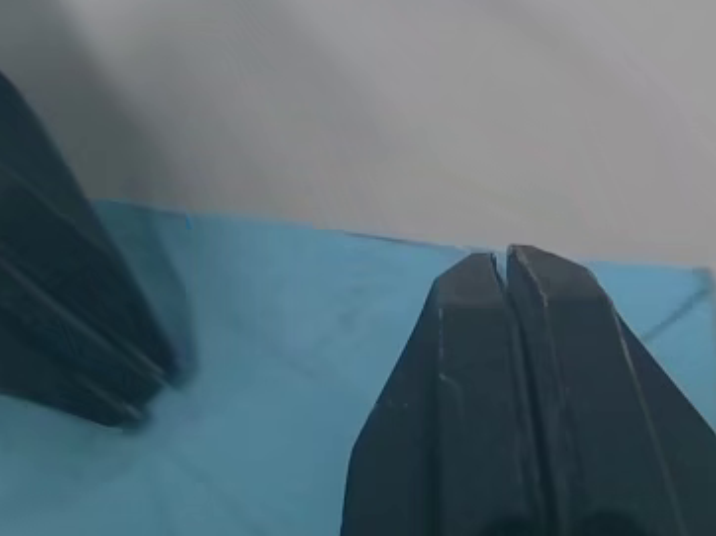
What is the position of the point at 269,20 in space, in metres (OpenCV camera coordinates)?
(-0.017, -0.049, 0.151)

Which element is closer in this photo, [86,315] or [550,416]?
[550,416]

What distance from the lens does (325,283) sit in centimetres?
11.2

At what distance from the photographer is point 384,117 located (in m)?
0.132

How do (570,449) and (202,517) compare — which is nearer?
(570,449)

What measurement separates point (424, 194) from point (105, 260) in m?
0.048

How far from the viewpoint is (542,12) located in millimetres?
140

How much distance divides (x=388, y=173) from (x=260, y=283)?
0.028m

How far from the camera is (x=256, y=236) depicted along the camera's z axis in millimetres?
120

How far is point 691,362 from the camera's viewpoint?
99 millimetres

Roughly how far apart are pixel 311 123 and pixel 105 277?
0.048 m

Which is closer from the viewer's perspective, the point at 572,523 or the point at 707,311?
the point at 572,523

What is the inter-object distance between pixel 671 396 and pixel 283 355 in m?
0.053

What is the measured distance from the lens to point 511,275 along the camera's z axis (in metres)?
0.083

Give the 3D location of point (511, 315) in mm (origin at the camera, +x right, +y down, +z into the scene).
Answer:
(15, 5, 75)

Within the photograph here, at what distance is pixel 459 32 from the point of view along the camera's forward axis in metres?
0.141

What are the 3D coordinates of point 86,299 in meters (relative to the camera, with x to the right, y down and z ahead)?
(-0.034, 0.004, 0.101)

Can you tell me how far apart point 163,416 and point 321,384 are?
0.069ft

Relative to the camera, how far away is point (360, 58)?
0.463 feet

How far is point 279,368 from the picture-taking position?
0.104 meters

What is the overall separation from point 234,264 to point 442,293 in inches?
1.83
